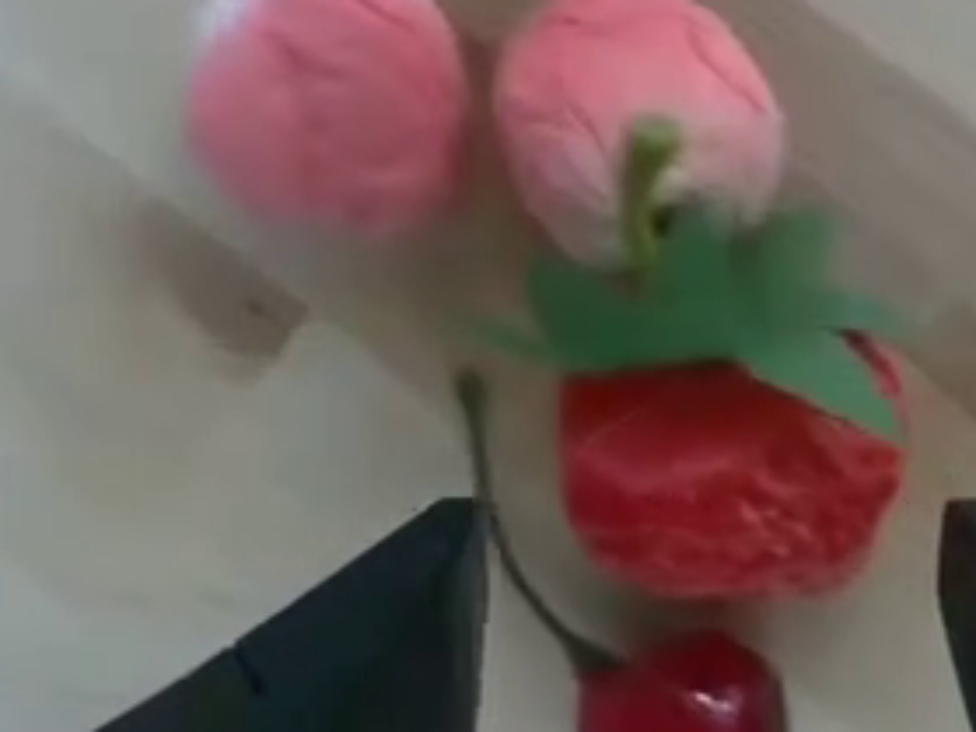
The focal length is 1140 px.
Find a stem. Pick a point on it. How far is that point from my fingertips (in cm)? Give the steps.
Where the fingertips would meet: pixel (751, 552), depth ≈ 10.9 cm
Stem: pixel (652, 134), depth ≈ 9.5 cm
Forward = object depth − fingertip depth = 9.5 − 10.9 = -1.4 cm
Right of the fingertips ≈ -1.0 cm
Down from the fingertips ≈ -3.7 cm
Total distance = √(forward² + right² + down²) = √((-1.4)² + (-1.0)² + (-3.7)²) = 4.1 cm
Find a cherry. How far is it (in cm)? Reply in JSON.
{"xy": [683, 705], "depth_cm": 10.9}
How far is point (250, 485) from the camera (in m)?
0.124
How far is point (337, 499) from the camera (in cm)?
12.4
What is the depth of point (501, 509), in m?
0.124
